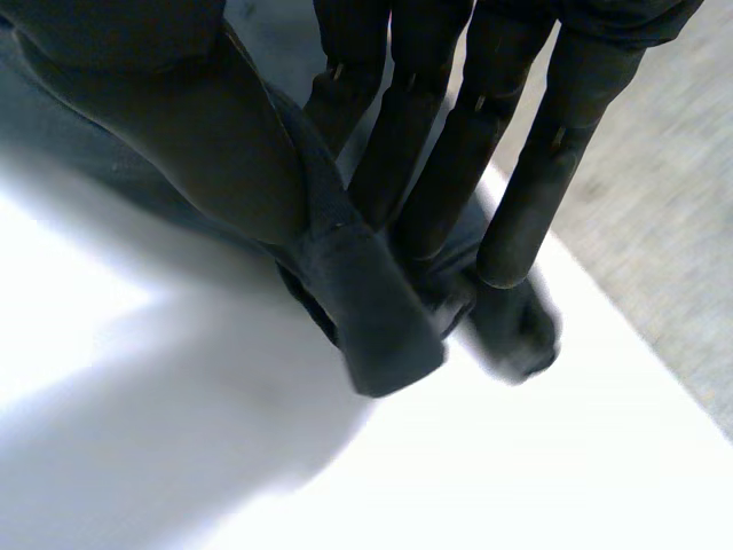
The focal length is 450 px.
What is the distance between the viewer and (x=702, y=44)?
0.467 meters

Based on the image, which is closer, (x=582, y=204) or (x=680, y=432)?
(x=680, y=432)

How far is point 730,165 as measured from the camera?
471mm

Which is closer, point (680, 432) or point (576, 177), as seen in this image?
point (680, 432)

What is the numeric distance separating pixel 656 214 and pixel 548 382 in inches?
13.04

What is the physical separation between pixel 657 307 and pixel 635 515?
325 millimetres

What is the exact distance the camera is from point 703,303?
1.661 feet

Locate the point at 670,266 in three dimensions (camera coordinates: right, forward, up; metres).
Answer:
(0.357, 0.519, 0.006)

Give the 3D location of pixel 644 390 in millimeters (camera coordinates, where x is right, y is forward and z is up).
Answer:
(276, 438, -116)

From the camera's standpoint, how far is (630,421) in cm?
36.6

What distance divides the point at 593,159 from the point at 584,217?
7.0 cm

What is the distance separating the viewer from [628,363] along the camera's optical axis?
45.5 centimetres

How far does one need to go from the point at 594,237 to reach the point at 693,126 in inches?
6.05

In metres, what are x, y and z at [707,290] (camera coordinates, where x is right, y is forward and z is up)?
(0.388, 0.503, -0.022)

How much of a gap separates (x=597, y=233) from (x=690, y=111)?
0.159 m

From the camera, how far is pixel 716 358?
0.509 m

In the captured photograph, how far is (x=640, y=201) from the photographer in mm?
524

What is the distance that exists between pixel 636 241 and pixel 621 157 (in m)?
0.101

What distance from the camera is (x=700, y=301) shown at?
50.8 centimetres

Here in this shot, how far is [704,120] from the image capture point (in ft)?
1.564
